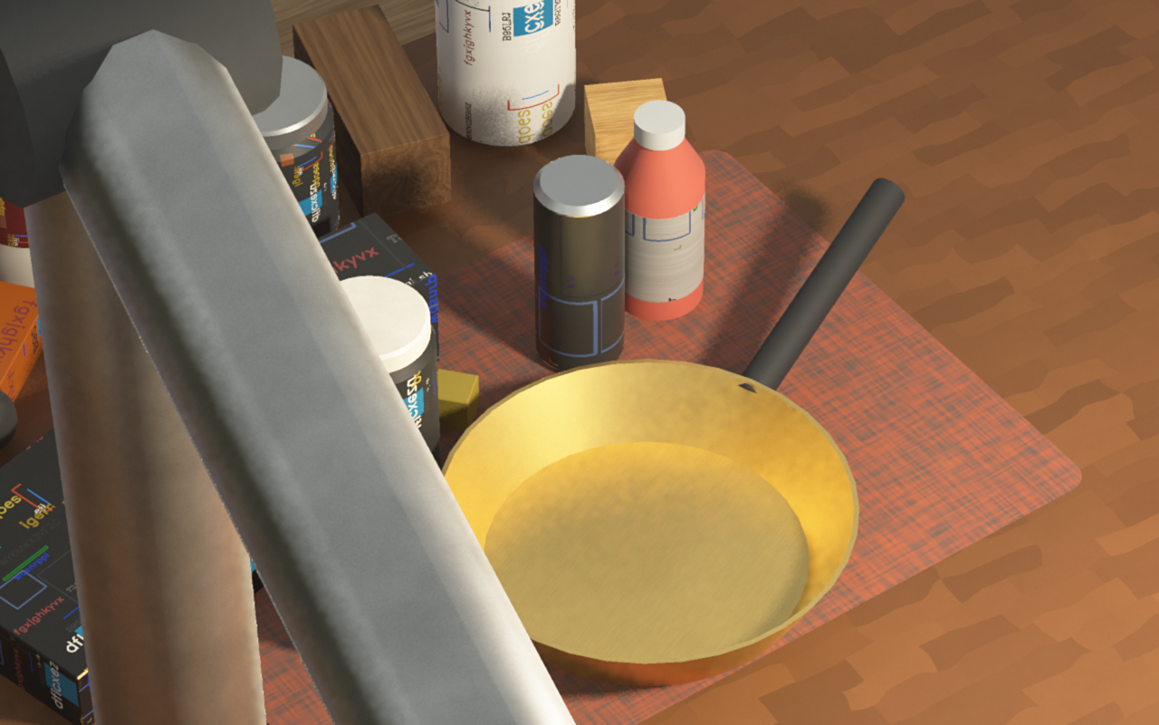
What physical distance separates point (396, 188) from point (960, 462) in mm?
400

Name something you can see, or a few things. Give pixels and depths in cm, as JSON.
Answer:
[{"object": "pan", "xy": [668, 497], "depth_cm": 263.6}, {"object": "bottle", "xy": [662, 215], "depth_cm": 269.1}]

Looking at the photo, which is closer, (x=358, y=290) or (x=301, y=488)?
(x=301, y=488)

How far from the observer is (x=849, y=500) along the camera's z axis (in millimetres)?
2580

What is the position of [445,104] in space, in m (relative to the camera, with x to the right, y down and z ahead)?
(-0.084, -0.162, 2.865)

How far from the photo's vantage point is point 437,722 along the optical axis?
1715 millimetres

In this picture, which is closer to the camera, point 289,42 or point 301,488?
point 301,488

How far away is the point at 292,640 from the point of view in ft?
5.845

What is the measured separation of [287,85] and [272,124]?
0.036 metres

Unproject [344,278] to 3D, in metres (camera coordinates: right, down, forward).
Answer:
(-0.138, -0.049, 2.673)

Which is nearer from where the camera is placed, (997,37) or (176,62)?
(176,62)

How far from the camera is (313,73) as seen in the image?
106.93 inches

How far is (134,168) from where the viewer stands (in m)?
1.852

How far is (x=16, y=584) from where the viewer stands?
253.4cm

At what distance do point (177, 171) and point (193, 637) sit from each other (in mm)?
343

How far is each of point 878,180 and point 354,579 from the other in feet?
3.390

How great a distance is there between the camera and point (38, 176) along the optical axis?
6.188ft

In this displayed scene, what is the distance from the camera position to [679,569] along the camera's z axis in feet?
8.513
